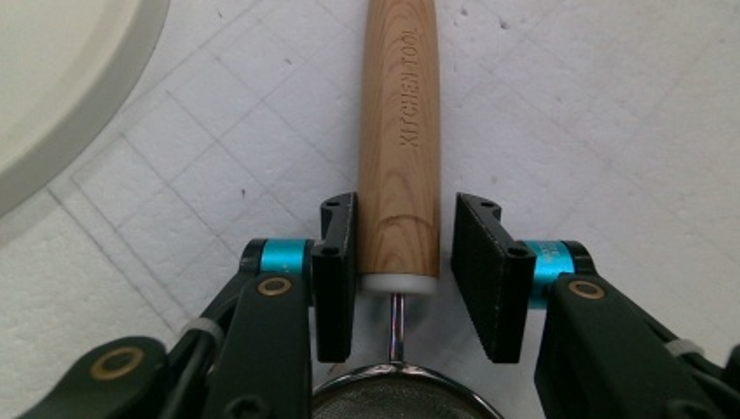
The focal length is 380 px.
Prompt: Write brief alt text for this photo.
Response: Gripper around a wood-look kitchen tool handle

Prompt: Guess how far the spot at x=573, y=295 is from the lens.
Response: 64 mm

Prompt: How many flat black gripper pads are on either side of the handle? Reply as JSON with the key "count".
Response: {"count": 2}

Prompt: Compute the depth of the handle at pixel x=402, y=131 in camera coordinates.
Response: 90 mm

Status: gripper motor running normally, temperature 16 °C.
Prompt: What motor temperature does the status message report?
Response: 16 °C

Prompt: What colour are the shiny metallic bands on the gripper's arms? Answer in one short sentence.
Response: The shiny bands are bright blue.

